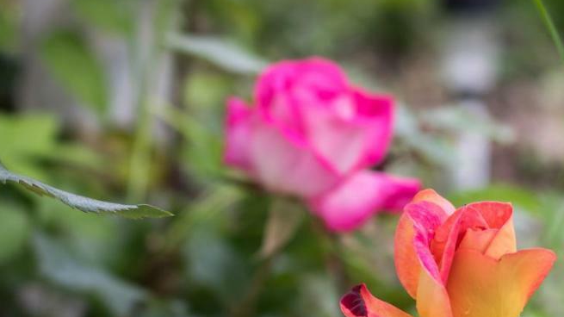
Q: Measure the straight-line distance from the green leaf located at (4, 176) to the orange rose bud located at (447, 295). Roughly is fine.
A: 13 cm.
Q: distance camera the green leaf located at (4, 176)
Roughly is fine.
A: 45 cm.
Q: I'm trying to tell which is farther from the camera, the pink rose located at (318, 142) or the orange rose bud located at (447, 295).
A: The pink rose.
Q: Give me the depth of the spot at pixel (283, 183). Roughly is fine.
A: 62 cm.
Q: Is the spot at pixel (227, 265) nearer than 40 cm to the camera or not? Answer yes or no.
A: No.
